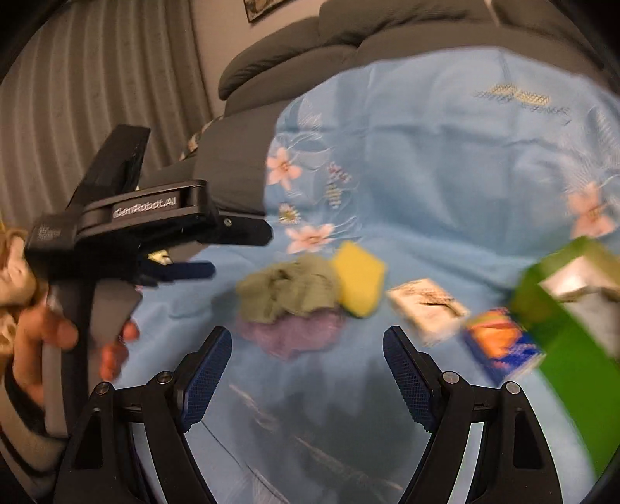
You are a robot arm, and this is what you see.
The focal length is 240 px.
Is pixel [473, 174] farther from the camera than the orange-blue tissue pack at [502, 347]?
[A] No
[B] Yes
B
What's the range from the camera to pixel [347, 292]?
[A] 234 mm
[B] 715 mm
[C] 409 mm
A
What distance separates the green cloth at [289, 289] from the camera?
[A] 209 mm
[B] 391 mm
A
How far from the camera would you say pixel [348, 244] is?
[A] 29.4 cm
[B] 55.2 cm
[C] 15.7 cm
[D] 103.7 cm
A
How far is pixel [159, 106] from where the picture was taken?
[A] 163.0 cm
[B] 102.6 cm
B
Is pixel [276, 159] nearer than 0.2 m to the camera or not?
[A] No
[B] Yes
A
